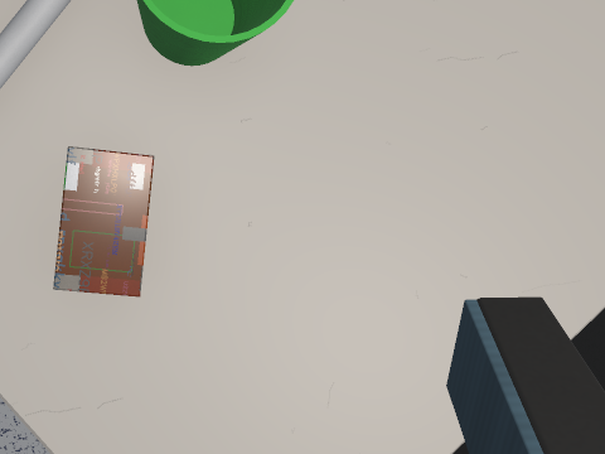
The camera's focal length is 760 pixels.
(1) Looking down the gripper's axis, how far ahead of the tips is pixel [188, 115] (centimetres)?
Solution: 31.4 centimetres.
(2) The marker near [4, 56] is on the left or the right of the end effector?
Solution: Left.
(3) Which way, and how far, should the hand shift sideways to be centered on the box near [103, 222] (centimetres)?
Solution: Left: 4.7 centimetres.
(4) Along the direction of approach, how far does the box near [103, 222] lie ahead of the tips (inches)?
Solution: 9.1 inches.
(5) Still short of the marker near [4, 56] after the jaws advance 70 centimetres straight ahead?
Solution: Nope.
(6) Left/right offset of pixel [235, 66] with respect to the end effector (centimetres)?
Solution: Right: 1.8 centimetres.
